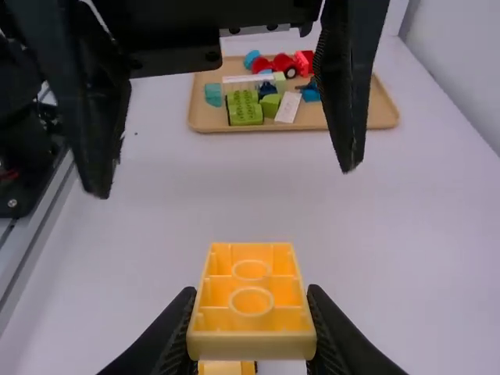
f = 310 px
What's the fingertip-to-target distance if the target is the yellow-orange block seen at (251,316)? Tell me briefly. Something like 0.013 meters.
